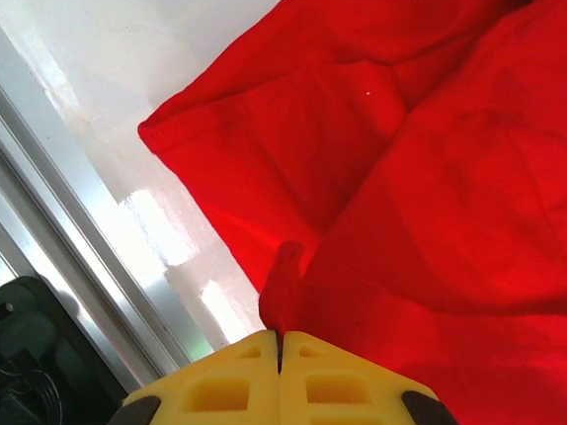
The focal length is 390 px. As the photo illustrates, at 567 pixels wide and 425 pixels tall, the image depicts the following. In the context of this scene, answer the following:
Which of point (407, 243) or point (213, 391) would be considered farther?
point (407, 243)

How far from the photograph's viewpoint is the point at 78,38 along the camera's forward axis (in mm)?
163

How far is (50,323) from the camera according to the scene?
0.584 feet

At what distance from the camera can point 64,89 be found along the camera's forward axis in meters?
0.17

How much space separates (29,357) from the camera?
180 millimetres

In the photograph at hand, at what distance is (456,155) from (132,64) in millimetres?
144

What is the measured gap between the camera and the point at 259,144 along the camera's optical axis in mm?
154

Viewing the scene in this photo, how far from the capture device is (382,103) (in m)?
0.16

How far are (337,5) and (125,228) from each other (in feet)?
0.44

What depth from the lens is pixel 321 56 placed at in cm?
15.6

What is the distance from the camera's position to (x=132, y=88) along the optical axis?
0.17 m

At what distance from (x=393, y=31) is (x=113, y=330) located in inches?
7.41

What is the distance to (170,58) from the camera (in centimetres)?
16.6

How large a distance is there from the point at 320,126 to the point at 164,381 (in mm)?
120

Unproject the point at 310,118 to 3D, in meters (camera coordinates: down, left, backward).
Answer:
(-0.039, -0.011, -0.160)

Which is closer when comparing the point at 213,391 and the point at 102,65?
the point at 213,391

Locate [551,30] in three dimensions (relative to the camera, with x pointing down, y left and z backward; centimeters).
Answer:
(-7.0, -10.2, -14.8)

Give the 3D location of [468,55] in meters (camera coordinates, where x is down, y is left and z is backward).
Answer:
(-0.063, -0.074, -0.156)

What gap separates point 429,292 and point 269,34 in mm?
125

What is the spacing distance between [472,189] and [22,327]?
0.21 meters
